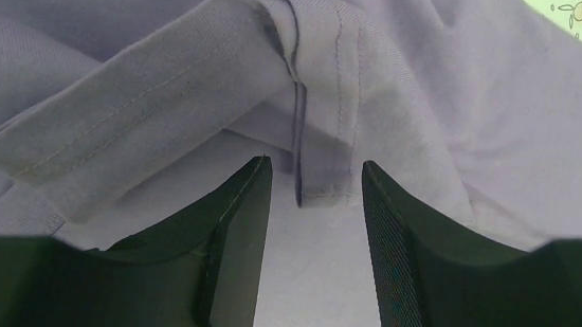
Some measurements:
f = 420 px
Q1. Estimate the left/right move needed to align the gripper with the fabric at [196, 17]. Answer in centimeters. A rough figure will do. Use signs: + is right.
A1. -3

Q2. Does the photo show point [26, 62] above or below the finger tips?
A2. above

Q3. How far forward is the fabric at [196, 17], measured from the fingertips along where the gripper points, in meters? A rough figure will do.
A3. 0.02

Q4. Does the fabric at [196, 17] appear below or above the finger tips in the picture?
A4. above

